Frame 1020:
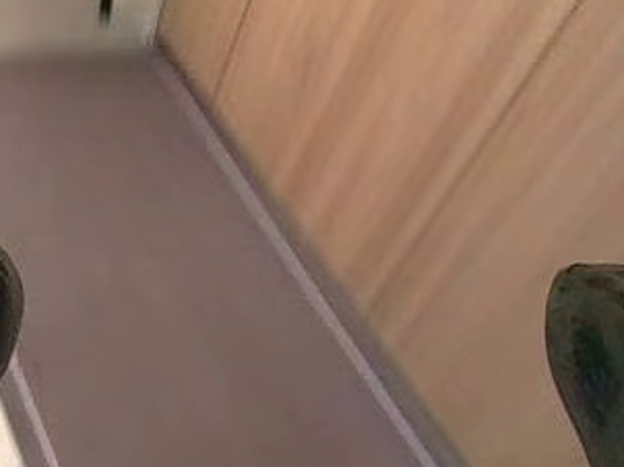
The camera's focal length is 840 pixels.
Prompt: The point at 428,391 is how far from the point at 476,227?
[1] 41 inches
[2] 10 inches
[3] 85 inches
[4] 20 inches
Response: 2

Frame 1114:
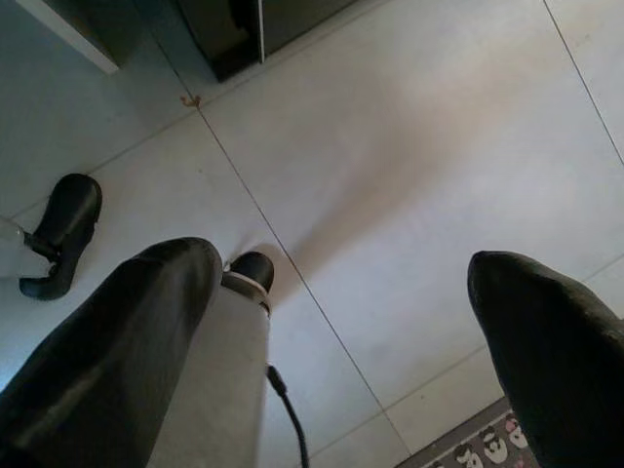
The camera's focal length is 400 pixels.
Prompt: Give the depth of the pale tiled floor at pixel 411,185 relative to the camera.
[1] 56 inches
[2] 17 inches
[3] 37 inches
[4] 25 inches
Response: 4

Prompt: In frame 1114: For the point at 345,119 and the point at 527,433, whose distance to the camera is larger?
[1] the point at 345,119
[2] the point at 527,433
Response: 1

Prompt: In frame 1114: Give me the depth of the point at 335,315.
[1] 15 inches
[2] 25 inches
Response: 2

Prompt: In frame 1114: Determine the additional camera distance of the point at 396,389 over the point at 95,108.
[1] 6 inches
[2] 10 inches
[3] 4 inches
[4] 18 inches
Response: 3

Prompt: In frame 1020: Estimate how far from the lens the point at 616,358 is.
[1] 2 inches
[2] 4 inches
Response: 2

